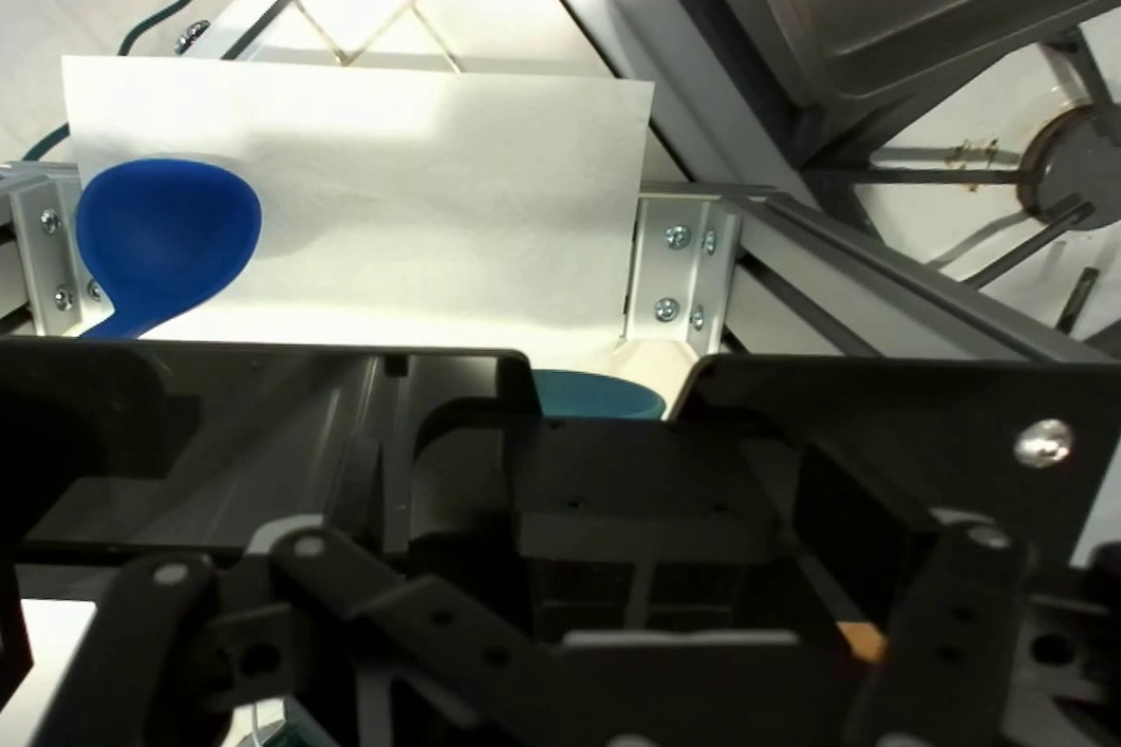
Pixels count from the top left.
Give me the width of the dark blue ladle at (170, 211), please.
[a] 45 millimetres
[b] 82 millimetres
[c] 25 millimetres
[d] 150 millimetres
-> b
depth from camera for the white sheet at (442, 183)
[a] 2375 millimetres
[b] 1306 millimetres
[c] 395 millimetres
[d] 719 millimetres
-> c
